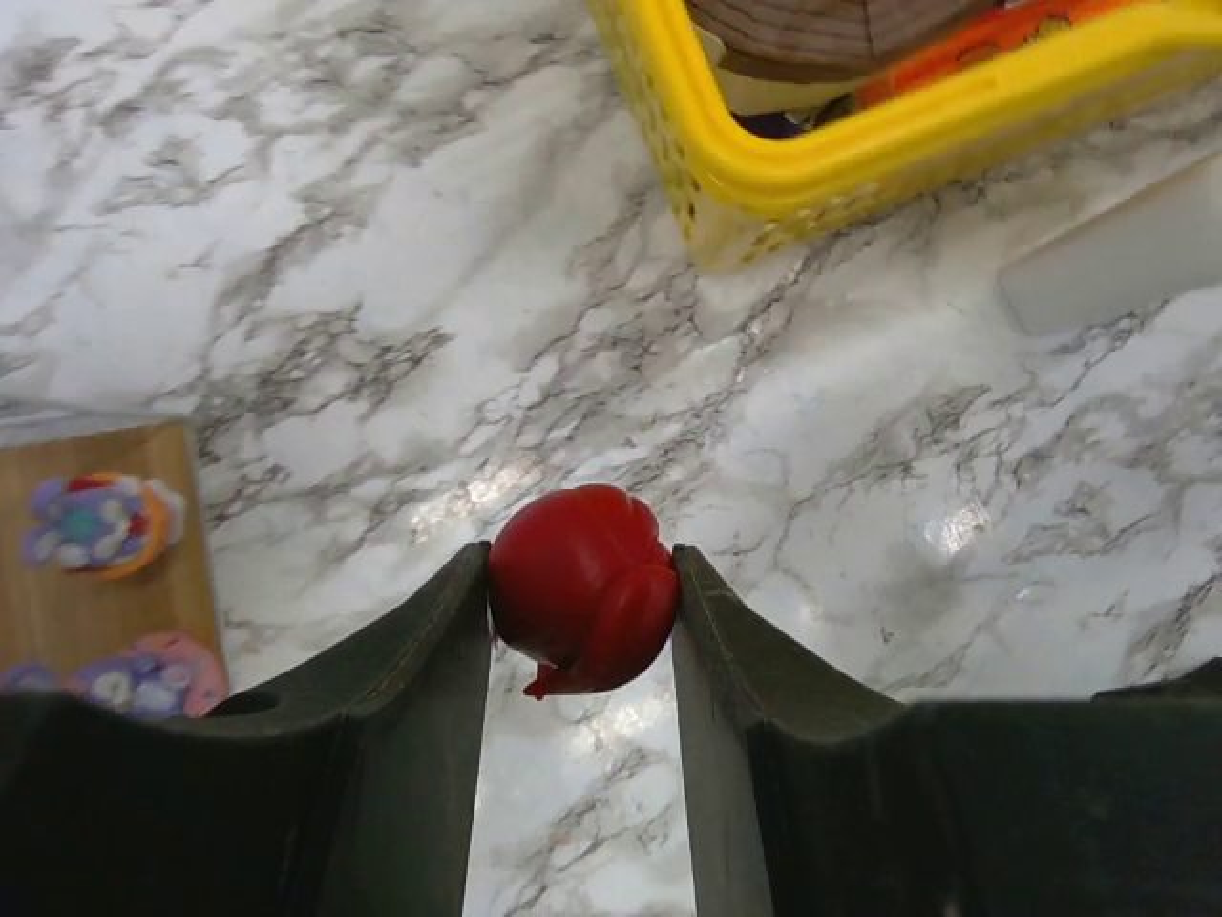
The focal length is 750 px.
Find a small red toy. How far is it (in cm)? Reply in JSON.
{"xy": [583, 574], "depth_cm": 12.3}
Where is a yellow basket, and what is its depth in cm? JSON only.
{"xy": [745, 191], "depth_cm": 19.1}
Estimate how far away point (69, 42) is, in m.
0.431
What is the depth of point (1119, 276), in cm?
33.5
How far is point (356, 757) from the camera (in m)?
0.066
